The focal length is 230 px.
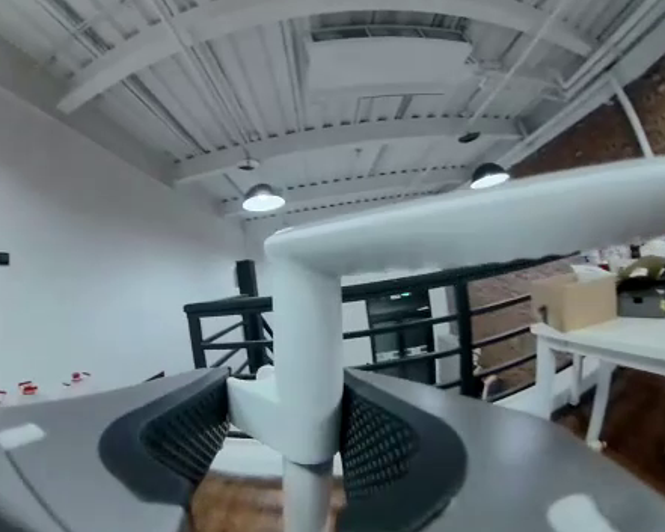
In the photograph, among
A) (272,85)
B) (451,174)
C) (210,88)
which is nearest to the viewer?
(210,88)

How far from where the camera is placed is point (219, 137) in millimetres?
2509

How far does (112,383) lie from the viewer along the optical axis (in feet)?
4.604

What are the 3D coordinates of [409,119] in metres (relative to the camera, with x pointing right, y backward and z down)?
(1.164, -2.907, -2.034)

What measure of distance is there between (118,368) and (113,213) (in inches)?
64.16

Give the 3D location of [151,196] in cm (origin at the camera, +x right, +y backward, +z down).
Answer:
(-227.8, -225.0, -89.9)

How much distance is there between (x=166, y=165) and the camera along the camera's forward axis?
253.6cm

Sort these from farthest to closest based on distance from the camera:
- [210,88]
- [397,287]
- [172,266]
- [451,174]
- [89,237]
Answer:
[451,174], [172,266], [210,88], [89,237], [397,287]

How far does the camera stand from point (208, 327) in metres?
3.414

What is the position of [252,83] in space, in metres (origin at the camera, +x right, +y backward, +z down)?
(-0.727, -1.820, -1.866)

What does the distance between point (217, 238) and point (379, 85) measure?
3800 mm

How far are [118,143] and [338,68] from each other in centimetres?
244.8

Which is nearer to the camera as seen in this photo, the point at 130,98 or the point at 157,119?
the point at 130,98

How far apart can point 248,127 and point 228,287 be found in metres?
3.188

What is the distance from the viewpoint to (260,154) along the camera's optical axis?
9.065ft

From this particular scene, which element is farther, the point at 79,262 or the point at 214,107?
the point at 214,107

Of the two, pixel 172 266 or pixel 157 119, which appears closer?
pixel 157 119

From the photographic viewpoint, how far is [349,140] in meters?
2.841

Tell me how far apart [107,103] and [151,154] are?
3.207 feet

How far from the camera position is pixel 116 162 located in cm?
163.3

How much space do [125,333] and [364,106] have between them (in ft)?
12.562

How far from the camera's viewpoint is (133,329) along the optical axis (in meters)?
1.811

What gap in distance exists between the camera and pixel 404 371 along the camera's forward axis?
21.478ft
